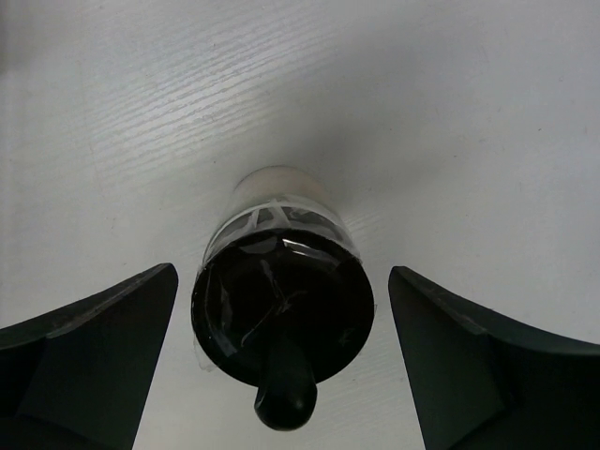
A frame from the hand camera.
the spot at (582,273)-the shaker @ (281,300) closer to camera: the shaker @ (281,300)
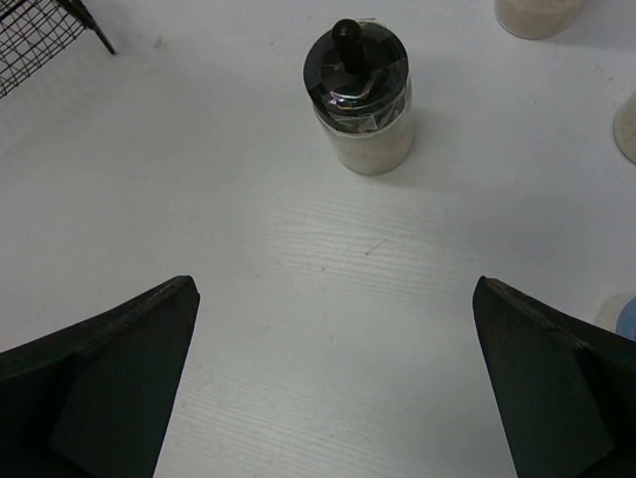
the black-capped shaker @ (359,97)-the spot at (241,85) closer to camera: the black-capped shaker @ (359,97)
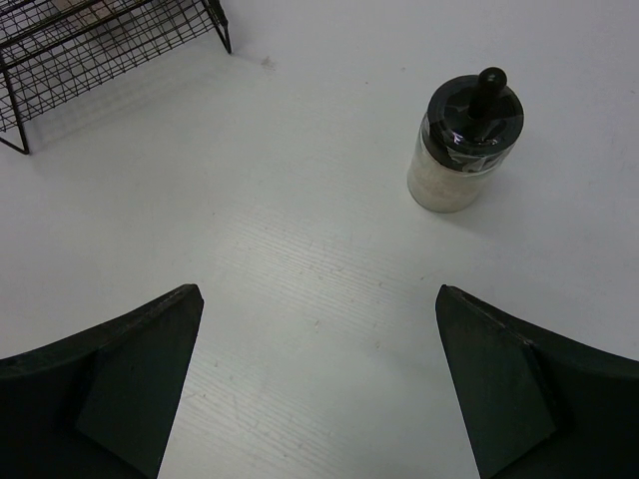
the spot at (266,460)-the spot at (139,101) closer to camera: the spot at (266,460)
